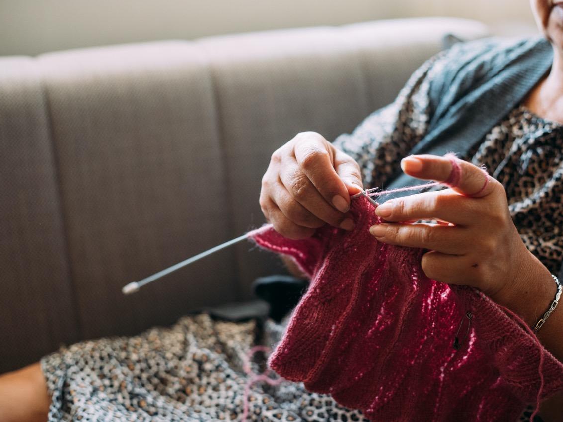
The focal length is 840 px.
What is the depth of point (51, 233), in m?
1.195
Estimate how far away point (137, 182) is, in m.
1.236
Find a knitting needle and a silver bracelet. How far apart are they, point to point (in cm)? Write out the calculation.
Knitting needle: pixel (195, 258), depth ≈ 89.0 cm
Silver bracelet: pixel (551, 307), depth ≈ 83.5 cm
Offset across the image ≈ 36.2 cm
Depth offset = 89.0 - 83.5 = 5.5 cm
Total distance = √(offset across the image² + depth offset²) = √(36.2² + 5.5²) = 36.6 cm
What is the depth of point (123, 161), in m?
1.227
